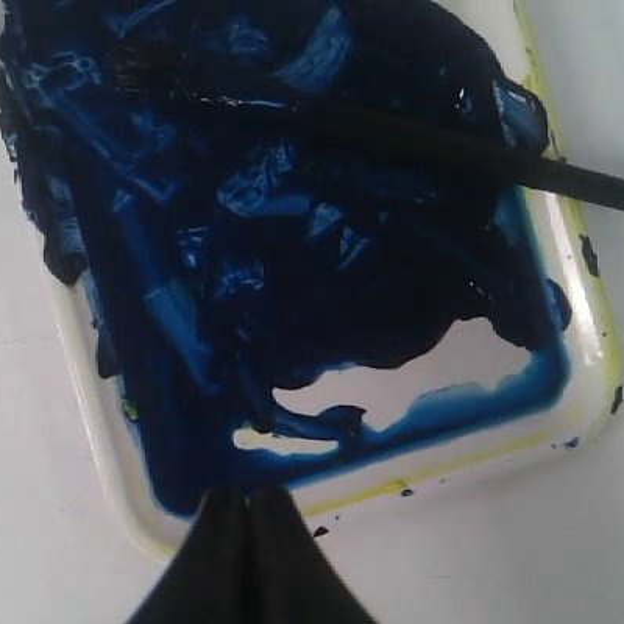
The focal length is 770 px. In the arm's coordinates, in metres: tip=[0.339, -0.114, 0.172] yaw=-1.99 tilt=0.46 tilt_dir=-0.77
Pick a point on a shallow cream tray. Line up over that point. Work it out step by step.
Shallow cream tray: pixel (102, 454)
Spot straight below the gripper: (169, 461)
Gap right in the image ~ -0.023 m
Gap up in the image ~ 0.003 m
Image right, in the arm's axes = (cos(yaw), sin(yaw)) = (cos(-1.99), sin(-1.99)) = (-0.407, -0.913)
Image up, in the arm's axes = (-sin(yaw), cos(yaw)) = (0.913, -0.407)
Move = gap right * image right + gap up * image up = -0.023 * (-0.407, -0.913) + 0.003 * (0.913, -0.407) = (0.012, 0.020) m
Target = tip + move = (0.339, -0.114) + (0.012, 0.020) = (0.351, -0.094) m
Length of the move = sqrt(0.012**2 + 0.020**2) = 0.023 m
Lined up before moving (within 0.02 m)? 0.023 >= 0.02, so no
